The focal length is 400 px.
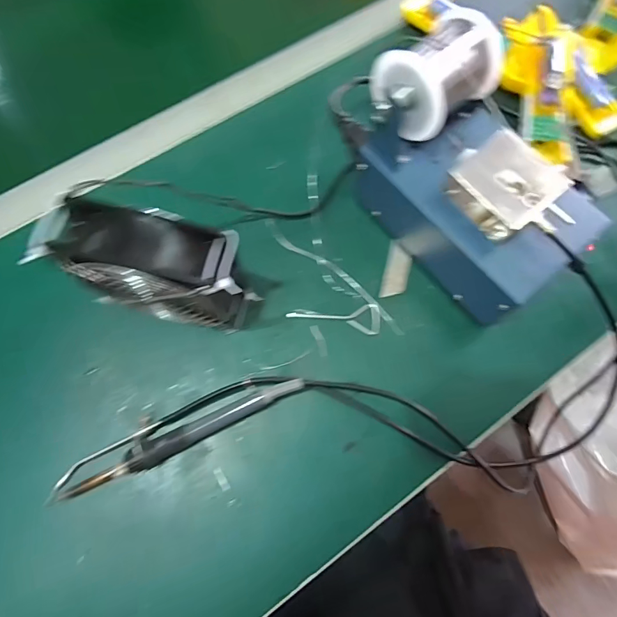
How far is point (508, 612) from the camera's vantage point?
34.6 cm

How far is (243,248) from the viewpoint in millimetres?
381

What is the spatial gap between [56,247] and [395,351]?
272 mm

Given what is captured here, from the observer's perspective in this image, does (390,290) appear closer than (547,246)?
No

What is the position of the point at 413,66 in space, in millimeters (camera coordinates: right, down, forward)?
(74, -170, 282)

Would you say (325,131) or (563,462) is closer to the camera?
(325,131)

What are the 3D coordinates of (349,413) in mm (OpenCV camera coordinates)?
(35, 90, 342)

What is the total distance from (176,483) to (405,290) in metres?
0.258

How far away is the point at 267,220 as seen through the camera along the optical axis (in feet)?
1.288

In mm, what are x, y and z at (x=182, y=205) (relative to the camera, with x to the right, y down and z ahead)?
(-114, -93, 364)

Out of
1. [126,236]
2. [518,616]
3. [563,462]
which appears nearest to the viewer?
[126,236]

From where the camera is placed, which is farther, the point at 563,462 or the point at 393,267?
the point at 563,462

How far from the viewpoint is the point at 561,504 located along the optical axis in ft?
2.667

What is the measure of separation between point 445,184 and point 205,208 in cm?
21.4

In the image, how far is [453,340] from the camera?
14.34 inches

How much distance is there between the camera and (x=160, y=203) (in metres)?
0.353

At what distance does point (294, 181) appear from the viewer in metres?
0.407

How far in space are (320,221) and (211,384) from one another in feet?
0.605

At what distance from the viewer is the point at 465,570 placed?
14.33 inches

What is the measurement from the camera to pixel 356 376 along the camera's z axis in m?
0.352

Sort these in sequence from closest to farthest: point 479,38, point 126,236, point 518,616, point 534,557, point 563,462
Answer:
point 126,236 < point 479,38 < point 518,616 < point 563,462 < point 534,557

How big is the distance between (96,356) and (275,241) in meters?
0.193

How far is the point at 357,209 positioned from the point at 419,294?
103 millimetres
